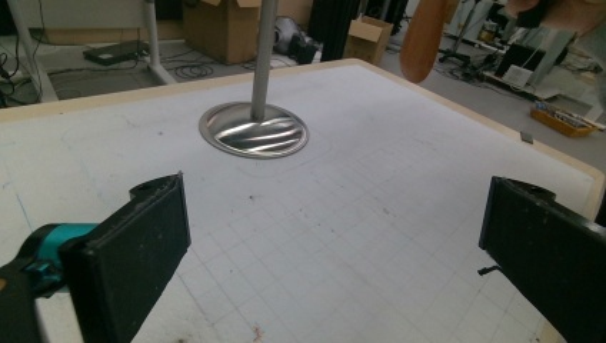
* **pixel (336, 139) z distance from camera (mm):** 447
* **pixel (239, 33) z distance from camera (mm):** 2146
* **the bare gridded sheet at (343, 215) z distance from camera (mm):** 325
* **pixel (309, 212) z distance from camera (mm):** 320
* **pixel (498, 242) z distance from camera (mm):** 87
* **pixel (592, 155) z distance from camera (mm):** 2220
